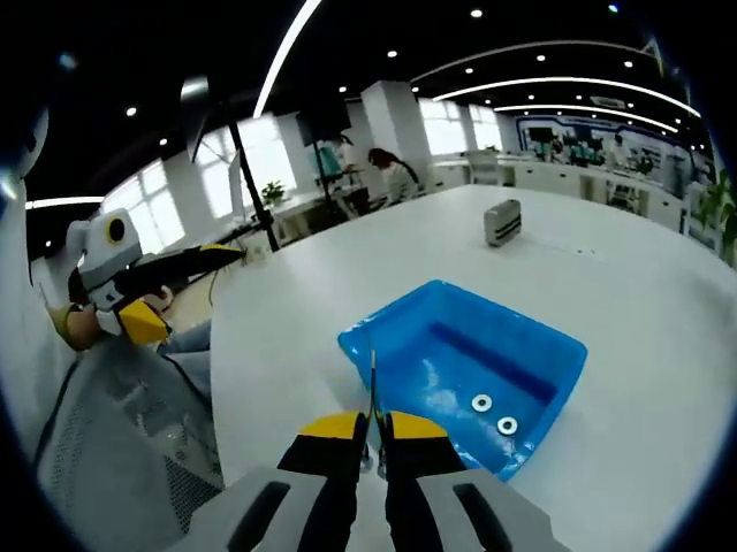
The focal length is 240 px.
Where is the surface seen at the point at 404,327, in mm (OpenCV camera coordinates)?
(32, 32, 234)

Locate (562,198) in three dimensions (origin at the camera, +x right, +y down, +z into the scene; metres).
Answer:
(0.697, -0.353, 0.633)

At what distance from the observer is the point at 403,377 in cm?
20.7

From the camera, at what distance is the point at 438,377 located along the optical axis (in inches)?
7.83

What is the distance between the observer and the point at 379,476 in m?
0.134

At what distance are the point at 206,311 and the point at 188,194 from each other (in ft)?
7.739

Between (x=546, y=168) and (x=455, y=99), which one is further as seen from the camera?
(x=455, y=99)

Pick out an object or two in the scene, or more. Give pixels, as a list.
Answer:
- thin metal tweezers (371, 381)

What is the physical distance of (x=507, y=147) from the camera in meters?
5.024

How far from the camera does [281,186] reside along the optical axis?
9.414 ft

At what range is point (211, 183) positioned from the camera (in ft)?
10.310

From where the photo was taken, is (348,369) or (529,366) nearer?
(529,366)

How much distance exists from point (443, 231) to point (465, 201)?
0.320 m

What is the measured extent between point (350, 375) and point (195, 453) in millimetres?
182

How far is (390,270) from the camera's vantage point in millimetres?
406

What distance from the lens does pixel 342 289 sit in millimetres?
387

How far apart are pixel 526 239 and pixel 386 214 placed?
1.571ft

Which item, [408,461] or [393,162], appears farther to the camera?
[393,162]
